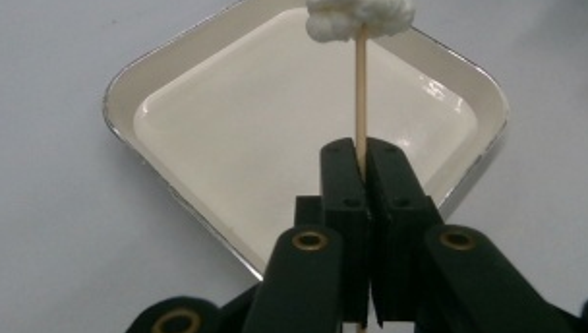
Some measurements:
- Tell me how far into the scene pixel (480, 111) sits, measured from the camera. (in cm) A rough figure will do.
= 21
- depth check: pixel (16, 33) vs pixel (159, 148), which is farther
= pixel (16, 33)
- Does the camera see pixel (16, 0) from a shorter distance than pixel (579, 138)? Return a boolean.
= False
